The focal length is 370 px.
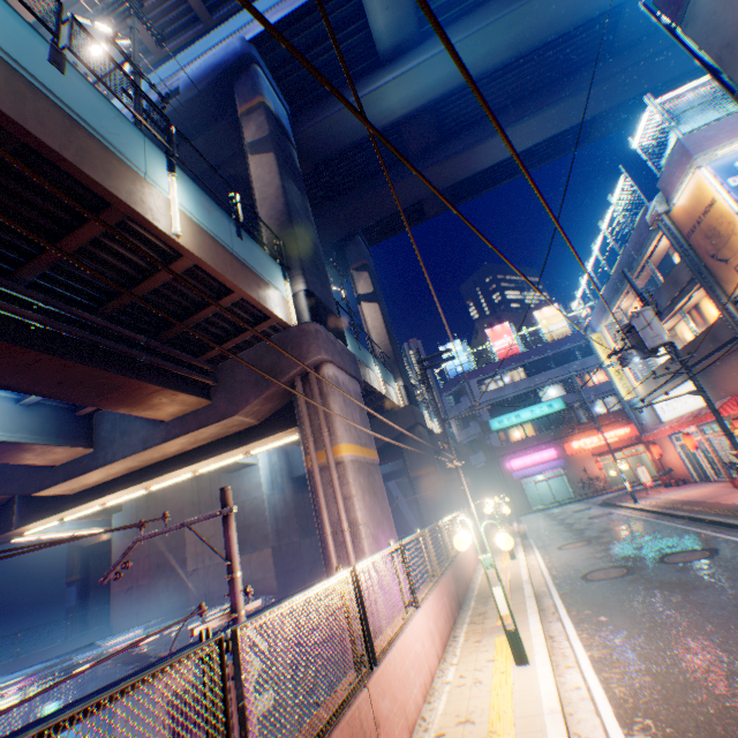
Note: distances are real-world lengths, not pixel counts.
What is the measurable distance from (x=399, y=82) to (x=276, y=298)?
660 inches

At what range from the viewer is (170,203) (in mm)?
8359

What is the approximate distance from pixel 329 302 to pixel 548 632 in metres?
12.3

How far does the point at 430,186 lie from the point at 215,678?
13.3ft

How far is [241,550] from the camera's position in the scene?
71.4 feet

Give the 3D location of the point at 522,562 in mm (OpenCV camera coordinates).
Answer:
(5788, 7263, 13875)

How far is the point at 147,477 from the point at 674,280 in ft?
80.5

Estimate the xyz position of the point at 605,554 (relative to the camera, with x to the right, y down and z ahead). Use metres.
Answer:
(8.09, 6.32, 12.59)

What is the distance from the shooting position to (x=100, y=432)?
1395cm

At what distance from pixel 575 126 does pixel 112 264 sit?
33624 mm

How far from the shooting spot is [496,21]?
19.1 meters

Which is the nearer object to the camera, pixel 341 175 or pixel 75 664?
pixel 75 664

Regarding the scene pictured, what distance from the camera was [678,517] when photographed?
1488 centimetres

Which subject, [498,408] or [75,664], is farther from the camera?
[498,408]

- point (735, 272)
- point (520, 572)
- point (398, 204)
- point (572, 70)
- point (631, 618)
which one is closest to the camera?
point (398, 204)

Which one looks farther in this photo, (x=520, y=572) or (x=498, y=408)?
(x=498, y=408)

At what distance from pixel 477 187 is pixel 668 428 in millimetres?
22905

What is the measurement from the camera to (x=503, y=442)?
4009 centimetres

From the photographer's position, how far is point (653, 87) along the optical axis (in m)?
24.9

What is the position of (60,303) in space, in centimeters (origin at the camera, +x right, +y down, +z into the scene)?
(-701, -148, 839)

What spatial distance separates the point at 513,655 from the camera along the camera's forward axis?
6.19 metres

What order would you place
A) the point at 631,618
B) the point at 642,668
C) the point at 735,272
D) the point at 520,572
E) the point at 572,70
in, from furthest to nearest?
1. the point at 572,70
2. the point at 735,272
3. the point at 520,572
4. the point at 631,618
5. the point at 642,668

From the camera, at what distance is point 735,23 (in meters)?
7.73
